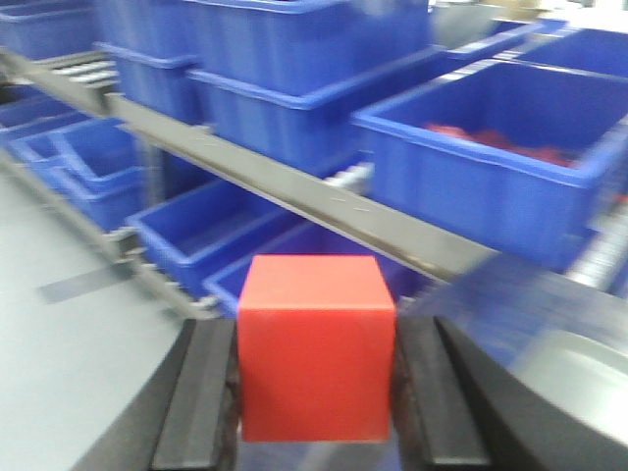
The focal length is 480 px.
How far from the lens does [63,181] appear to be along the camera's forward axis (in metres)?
1.817

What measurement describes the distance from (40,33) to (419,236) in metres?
1.708

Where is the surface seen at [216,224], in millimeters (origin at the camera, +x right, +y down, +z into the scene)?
(-356, 12, 1781)

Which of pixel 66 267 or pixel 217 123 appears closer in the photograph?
pixel 217 123

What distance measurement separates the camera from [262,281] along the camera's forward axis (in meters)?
0.119

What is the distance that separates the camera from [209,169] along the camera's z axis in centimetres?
119.5

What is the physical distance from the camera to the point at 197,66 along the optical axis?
117.7 cm

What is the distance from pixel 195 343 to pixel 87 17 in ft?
6.973

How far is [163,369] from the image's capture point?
97mm

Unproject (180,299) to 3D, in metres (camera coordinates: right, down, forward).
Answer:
(-0.422, 0.249, 1.545)

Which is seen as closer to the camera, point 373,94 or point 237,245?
point 373,94

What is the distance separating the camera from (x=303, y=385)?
111mm

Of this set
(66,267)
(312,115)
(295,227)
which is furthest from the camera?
(66,267)

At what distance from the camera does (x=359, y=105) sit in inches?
38.51

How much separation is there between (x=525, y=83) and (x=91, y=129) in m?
1.532

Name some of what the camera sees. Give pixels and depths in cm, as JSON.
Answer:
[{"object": "red block", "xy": [314, 343], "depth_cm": 10.8}]

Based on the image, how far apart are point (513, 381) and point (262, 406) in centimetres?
5.6

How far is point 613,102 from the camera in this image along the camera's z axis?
902 mm
